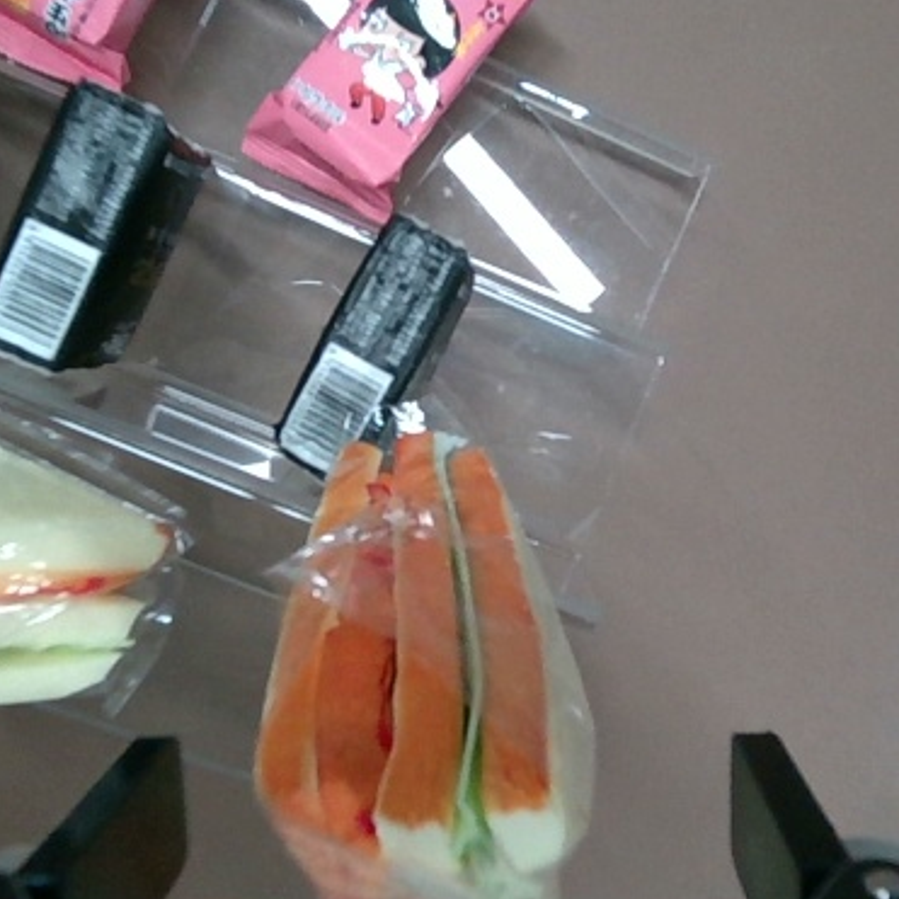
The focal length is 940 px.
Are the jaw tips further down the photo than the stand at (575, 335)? yes
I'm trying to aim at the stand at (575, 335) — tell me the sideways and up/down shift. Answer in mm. 30 millimetres to the right, 59 millimetres up
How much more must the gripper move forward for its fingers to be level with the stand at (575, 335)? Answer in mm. approx. 256 millimetres
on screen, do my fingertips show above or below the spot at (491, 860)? above
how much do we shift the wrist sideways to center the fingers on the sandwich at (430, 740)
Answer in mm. 6 millimetres to the left
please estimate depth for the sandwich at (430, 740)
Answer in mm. approx. 157 millimetres
